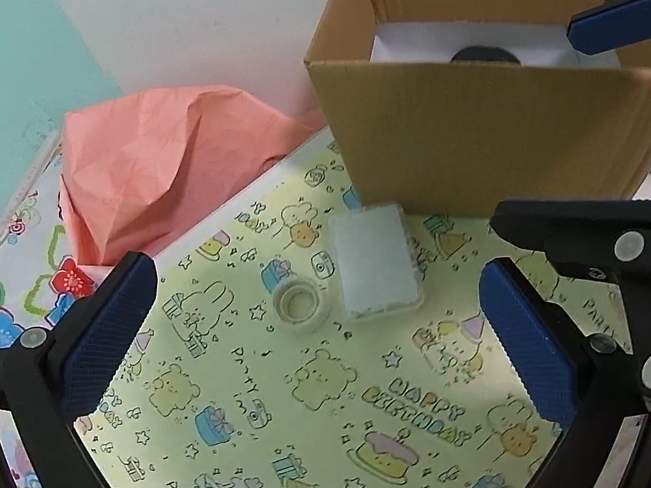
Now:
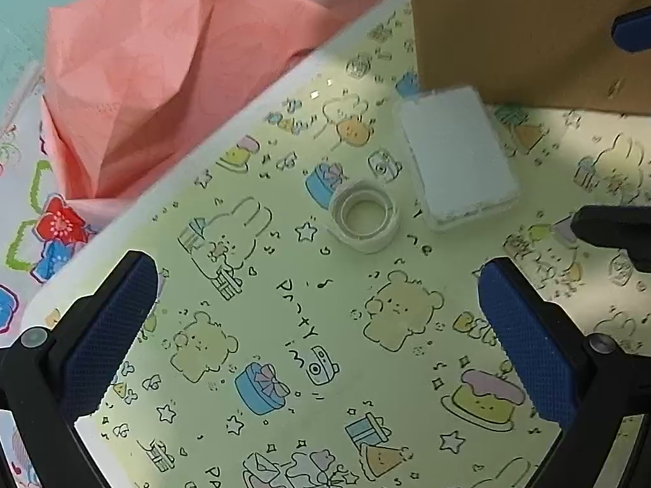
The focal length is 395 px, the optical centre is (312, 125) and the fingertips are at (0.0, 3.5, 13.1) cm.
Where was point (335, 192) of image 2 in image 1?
[278, 284]
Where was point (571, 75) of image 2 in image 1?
[499, 187]
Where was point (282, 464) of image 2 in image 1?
[223, 485]
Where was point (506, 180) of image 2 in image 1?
[412, 287]
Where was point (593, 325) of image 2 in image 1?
[489, 408]
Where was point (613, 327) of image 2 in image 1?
[509, 412]
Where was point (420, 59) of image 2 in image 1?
[353, 180]
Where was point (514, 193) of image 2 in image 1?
[417, 298]
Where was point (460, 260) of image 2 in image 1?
[373, 346]
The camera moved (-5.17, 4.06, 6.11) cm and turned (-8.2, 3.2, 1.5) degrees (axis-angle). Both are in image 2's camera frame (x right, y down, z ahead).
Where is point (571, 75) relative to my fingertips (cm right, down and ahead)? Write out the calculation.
In image 1: (499, 187)
Lens distortion: too large to triangulate
Depth ≈ 21.2 cm
Right of the camera ≈ 16.6 cm
Down from the camera ≈ -3.2 cm
Offset = (right, down, depth) - fingertips = (16.6, -3.2, 21.2) - (0.0, 3.5, 13.1) = (16.6, -6.7, 8.1) cm
Would closing now pinch that exact spot? no
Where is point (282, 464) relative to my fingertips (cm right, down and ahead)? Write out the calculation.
In image 1: (223, 485)
Lens distortion: too large to triangulate
Depth ≈ 15.8 cm
Right of the camera ≈ -1.7 cm
Down from the camera ≈ 18.8 cm
Offset = (right, down, depth) - fingertips = (-1.7, 18.8, 15.8) - (0.0, 3.5, 13.1) = (-1.7, 15.3, 2.7) cm
Would closing now pinch that exact spot? no
